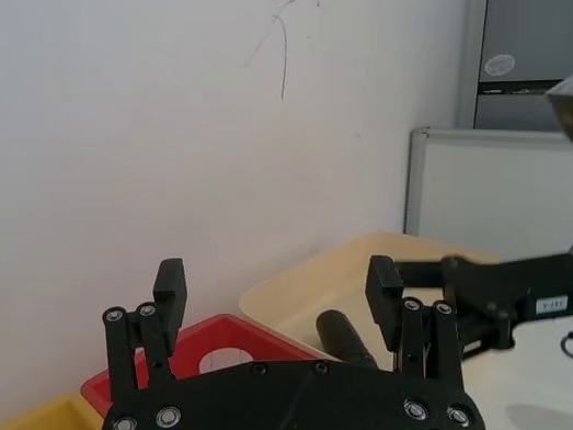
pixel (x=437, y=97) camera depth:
110.2 cm
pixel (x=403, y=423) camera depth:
10.6 cm
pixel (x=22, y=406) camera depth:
39.0 cm
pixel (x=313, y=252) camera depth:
77.8 cm
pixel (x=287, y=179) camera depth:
69.3 cm
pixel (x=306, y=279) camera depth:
70.0 cm
